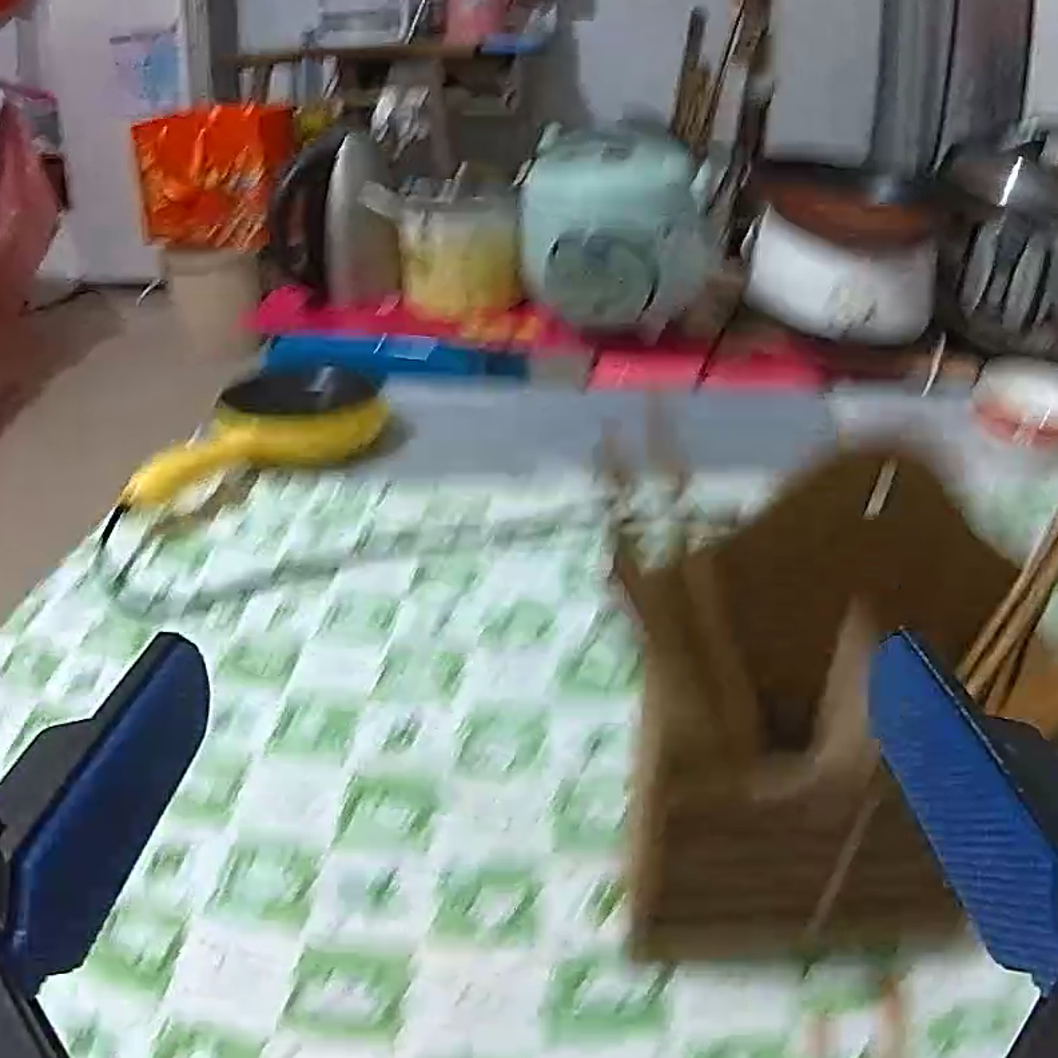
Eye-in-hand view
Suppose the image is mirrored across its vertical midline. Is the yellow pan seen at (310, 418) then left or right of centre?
right
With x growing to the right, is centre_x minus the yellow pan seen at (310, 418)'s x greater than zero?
yes
